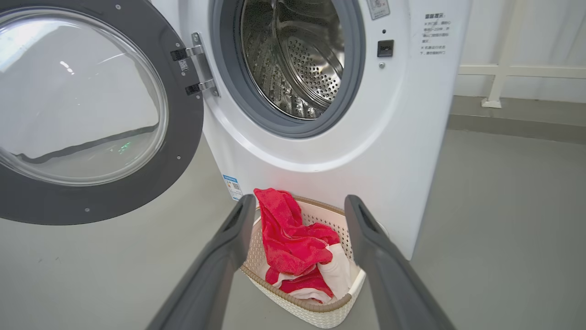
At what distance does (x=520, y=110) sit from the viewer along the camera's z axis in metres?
0.837

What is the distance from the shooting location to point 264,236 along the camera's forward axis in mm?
500

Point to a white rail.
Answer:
[503, 69]

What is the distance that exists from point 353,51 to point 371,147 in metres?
0.154

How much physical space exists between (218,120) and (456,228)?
658 millimetres

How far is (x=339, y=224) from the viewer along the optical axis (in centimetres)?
51.0

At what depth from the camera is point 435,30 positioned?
0.255 metres

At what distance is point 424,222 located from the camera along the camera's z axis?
587 mm

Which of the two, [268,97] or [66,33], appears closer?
[66,33]

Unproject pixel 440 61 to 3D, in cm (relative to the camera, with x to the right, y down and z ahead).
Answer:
(18.0, -12.4, 26.8)

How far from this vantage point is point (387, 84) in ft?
1.080

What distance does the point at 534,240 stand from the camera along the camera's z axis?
490 mm

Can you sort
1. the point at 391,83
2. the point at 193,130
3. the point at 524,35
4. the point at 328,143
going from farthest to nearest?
the point at 524,35 > the point at 193,130 > the point at 328,143 > the point at 391,83

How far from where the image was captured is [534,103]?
0.856m

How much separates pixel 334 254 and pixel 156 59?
1.703 feet

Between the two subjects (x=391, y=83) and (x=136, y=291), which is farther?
(x=136, y=291)

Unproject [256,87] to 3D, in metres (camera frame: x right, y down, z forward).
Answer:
(-0.086, -0.187, 0.551)

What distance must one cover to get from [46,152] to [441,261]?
791 millimetres
